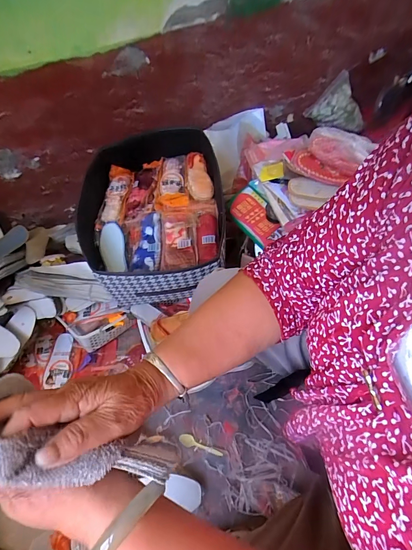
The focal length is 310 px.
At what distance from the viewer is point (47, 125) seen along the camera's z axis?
3.060 ft

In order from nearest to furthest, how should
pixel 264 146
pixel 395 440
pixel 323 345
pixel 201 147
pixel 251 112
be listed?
pixel 395 440
pixel 323 345
pixel 264 146
pixel 201 147
pixel 251 112

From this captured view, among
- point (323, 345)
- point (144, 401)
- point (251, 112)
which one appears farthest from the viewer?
point (251, 112)

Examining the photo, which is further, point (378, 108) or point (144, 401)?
point (378, 108)

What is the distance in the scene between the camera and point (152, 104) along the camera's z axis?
1007 mm

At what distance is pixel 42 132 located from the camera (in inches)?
37.06

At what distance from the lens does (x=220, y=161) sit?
45.46 inches

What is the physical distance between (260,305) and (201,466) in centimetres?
56.3

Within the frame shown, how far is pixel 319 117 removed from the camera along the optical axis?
131.7 centimetres

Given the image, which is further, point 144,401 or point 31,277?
point 31,277

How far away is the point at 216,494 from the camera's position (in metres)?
0.69

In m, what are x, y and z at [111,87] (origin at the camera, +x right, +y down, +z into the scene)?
(-0.279, -0.550, 0.908)

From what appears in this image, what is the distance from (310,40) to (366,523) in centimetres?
131.0

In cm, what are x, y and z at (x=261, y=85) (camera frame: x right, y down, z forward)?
(20.0, -68.8, 112.3)

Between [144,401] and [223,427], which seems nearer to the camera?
[144,401]

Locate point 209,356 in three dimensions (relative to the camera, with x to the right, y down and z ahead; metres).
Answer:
(0.004, 0.083, 0.315)

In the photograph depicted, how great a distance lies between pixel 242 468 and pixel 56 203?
103.6cm

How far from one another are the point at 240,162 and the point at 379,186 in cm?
81.7

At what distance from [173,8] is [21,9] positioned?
1.188ft

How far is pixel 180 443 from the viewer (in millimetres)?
745

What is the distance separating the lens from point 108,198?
33.83 inches

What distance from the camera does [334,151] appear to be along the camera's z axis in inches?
24.70

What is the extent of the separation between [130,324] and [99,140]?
62.6 cm
